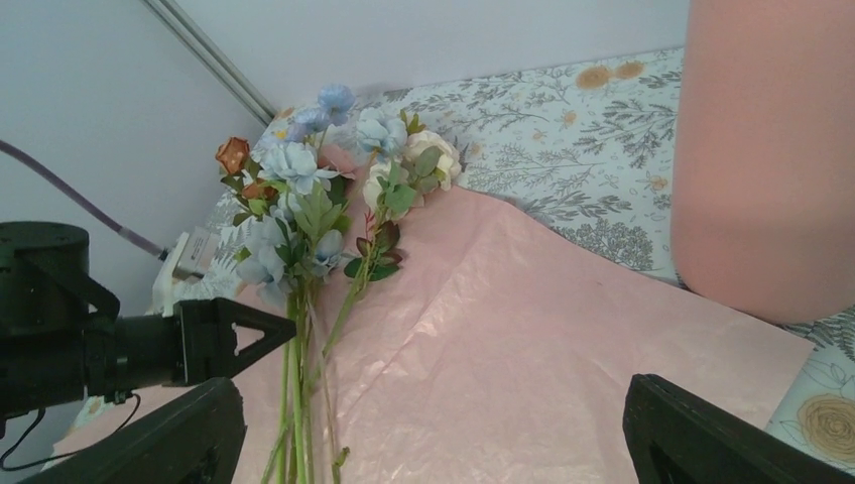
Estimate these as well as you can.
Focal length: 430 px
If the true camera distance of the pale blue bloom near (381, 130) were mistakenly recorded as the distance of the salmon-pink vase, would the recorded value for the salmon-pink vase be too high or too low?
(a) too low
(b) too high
b
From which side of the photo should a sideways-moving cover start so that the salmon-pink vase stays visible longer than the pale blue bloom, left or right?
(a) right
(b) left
b
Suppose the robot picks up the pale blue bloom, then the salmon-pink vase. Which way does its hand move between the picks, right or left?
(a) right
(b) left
a
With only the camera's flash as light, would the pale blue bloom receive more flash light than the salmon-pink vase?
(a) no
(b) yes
a
